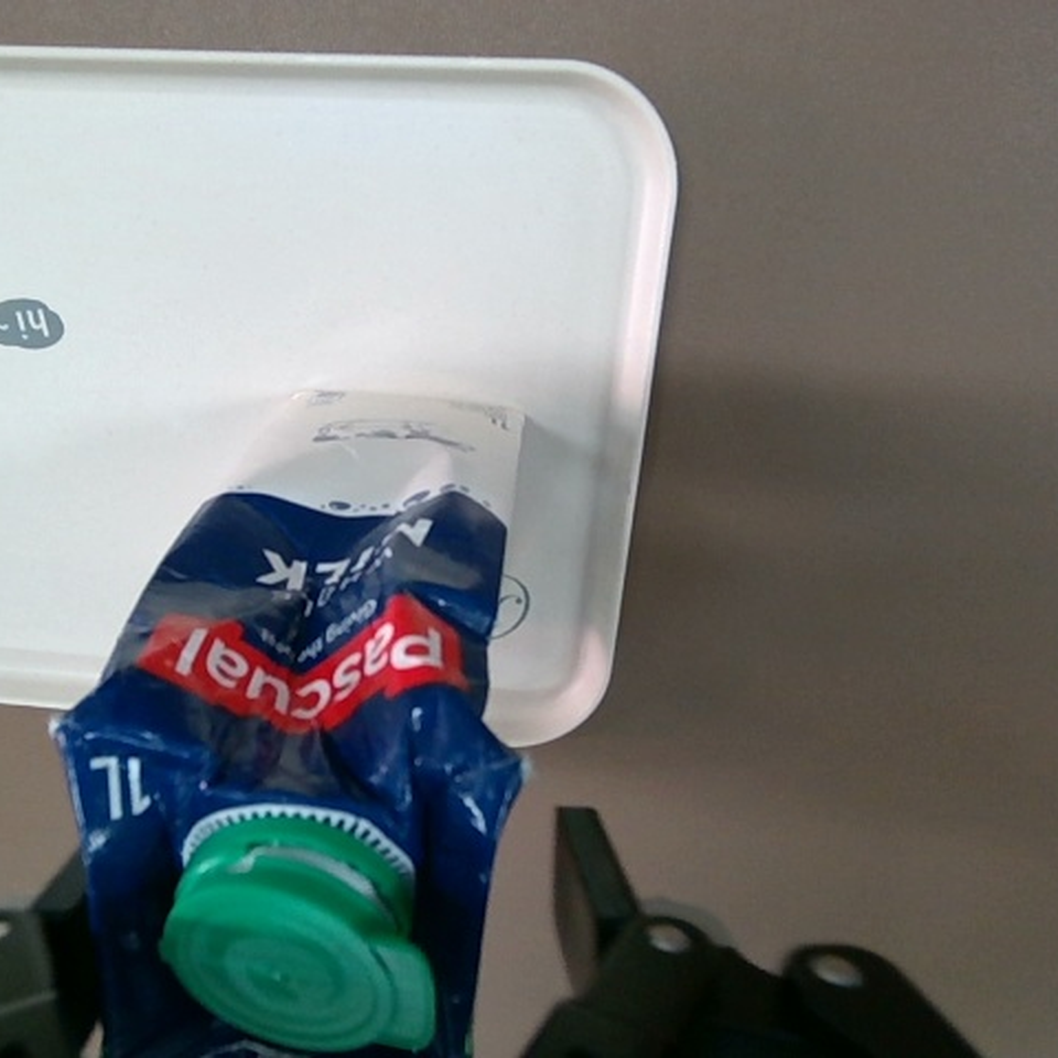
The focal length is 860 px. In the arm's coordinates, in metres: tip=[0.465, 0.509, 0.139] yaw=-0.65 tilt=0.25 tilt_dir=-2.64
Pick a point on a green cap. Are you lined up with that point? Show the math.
Green cap: pixel (287, 942)
Spot straight below the gripper: (425, 563)
Error right in the picture ≈ 0.001 m
Error up in the picture ≈ 0.031 m, after correcting for the viewing angle (in raw pixels, the point is below the landing spot)
Picture right, in the arm's axes = (cos(yaw), sin(yaw)) = (cos(-0.65), sin(-0.65)) = (0.796, -0.605)
Picture up, in the arm's axes = (-sin(yaw), cos(yaw)) = (0.605, 0.796)
Move = error right × picture right + error up × picture up = 0.001 × (0.796, -0.605) + 0.031 × (0.605, 0.796) = (0.020, 0.024) m
Target = tip + move = (0.465, 0.509) + (0.020, 0.024) = (0.485, 0.533) m
Length of the move = √(0.020² + 0.024²) = 0.031 m
Lined up (within 0.02 m)? 0.031 ≥ 0.02, so no
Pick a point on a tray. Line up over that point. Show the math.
Tray: pixel (23, 285)
Spot straight below the gripper: (425, 563)
Error right in the picture ≈ -0.130 m
Error up in the picture ≈ 0.096 m
Picture right, in the arm's axes = (cos(yaw), sin(yaw)) = (cos(-0.65), sin(-0.65)) = (0.796, -0.605)
Picture up, in the arm's axes = (-sin(yaw), cos(yaw)) = (0.605, 0.796)
Move = error right × picture right + error up × picture up = -0.130 × (0.796, -0.605) + 0.096 × (0.605, 0.796) = (-0.045, 0.155) m
Target = tip + move = (0.465, 0.509) + (-0.045, 0.155) = (0.420, 0.664) m
Length of the move = √((-0.045)² + 0.155²) = 0.161 m
Lined up already (within 0.02 m)? 0.161 ≥ 0.02, so no
